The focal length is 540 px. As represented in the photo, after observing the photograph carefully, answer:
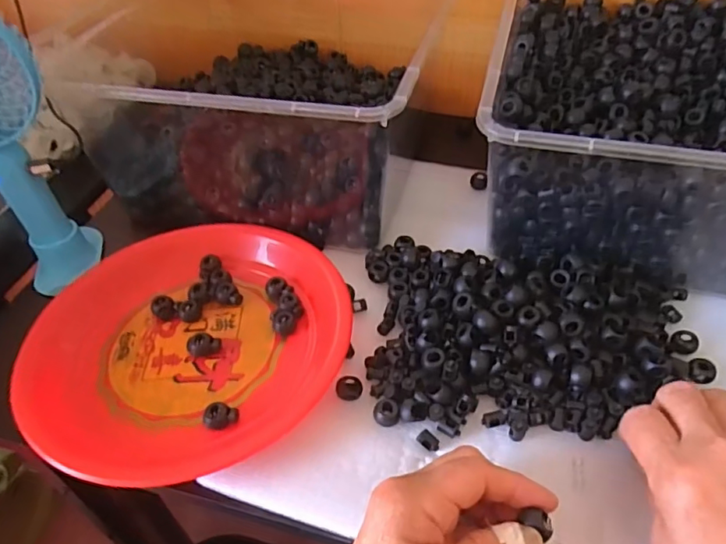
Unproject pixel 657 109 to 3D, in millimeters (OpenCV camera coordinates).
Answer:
(235, -129, 441)

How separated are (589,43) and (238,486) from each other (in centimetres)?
47.0

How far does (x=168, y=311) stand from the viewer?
417 millimetres

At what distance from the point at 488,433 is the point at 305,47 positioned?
46.3cm

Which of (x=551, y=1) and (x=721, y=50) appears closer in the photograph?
(x=721, y=50)

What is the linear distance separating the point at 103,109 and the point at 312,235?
1.013ft

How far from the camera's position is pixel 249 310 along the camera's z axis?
420 millimetres

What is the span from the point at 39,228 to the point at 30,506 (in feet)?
2.743

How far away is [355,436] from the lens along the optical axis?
1.130 ft

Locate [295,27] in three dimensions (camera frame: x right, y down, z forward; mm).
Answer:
(-85, -306, 694)

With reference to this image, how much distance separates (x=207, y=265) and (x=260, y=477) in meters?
0.192

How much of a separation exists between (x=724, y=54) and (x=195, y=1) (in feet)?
1.706

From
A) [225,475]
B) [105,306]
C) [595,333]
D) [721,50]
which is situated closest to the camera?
[225,475]

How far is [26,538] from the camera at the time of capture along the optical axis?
98.1 cm

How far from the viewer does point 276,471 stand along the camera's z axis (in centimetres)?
32.8

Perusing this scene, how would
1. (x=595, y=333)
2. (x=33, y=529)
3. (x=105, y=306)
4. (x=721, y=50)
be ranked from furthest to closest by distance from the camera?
(x=33, y=529), (x=721, y=50), (x=105, y=306), (x=595, y=333)

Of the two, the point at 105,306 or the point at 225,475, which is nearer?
the point at 225,475

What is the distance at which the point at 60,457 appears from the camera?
1.023ft

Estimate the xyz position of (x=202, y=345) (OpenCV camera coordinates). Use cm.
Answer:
(-11.6, 5.4, 38.9)

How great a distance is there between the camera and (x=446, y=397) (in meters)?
0.350

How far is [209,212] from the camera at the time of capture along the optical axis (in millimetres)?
483

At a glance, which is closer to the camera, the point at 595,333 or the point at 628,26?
the point at 595,333

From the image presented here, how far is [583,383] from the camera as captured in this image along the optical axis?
35.2 centimetres
